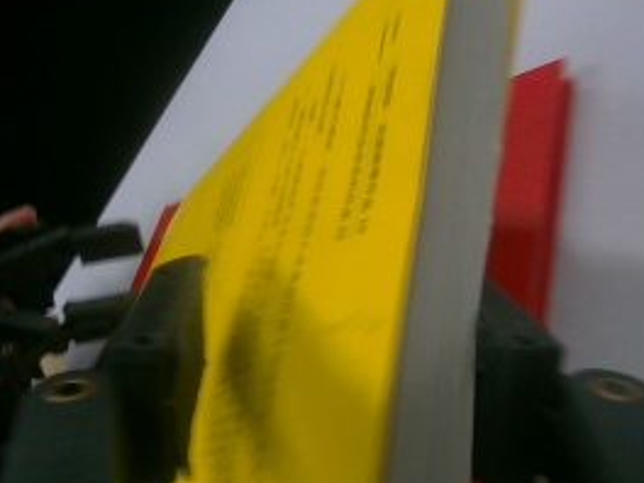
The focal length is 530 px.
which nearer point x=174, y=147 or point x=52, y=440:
point x=52, y=440
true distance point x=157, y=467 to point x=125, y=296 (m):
0.207
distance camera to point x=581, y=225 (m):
0.148
